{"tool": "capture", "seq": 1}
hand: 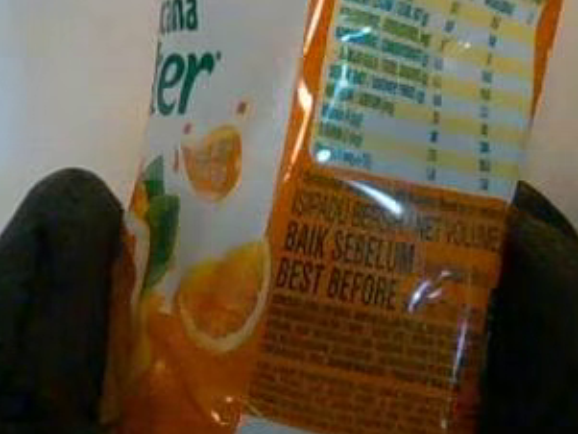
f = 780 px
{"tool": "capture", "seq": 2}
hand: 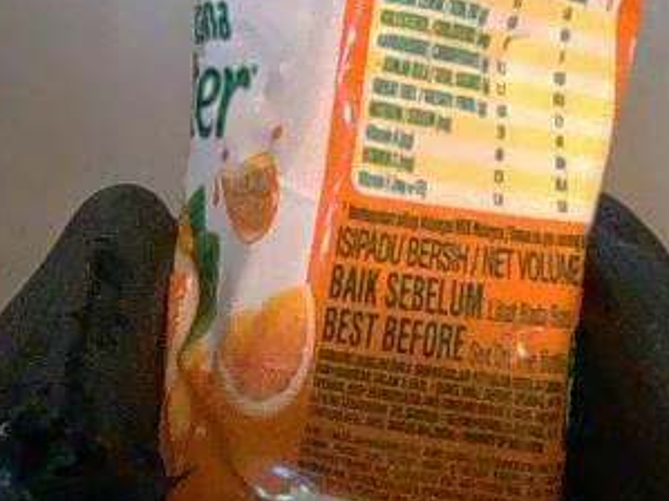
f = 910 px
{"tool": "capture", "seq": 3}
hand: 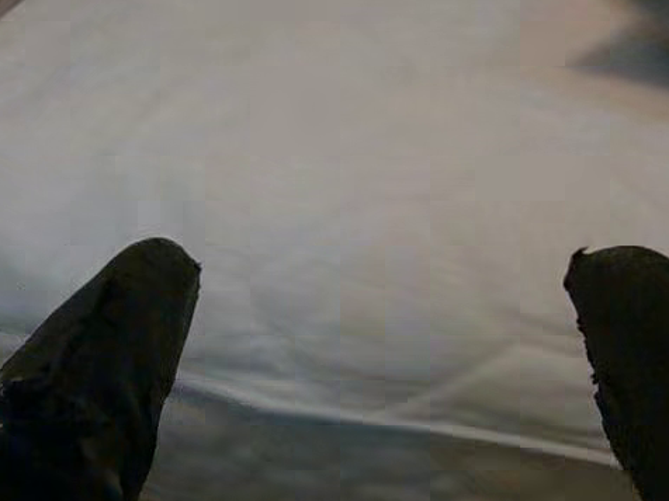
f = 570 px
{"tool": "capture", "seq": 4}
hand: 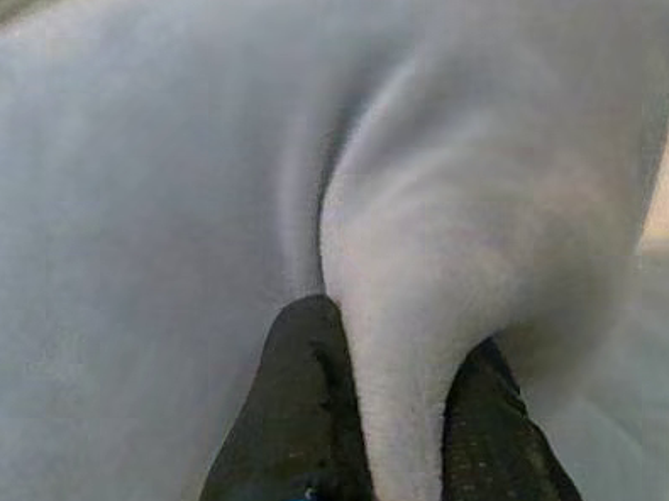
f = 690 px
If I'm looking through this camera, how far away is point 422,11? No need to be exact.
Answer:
5 inches from the camera.
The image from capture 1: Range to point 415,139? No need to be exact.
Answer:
Depth: 3 inches.
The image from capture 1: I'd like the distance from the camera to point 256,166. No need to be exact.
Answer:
Maybe 3 inches.
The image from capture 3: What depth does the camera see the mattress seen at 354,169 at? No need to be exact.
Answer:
14 inches.
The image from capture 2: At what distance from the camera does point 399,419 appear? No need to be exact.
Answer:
It's about 3 inches away.
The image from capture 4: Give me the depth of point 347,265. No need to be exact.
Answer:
I'd say 4 inches.
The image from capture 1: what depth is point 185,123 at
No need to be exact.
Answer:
About 3 inches from the camera.
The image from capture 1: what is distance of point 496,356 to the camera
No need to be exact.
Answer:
Around 3 inches.
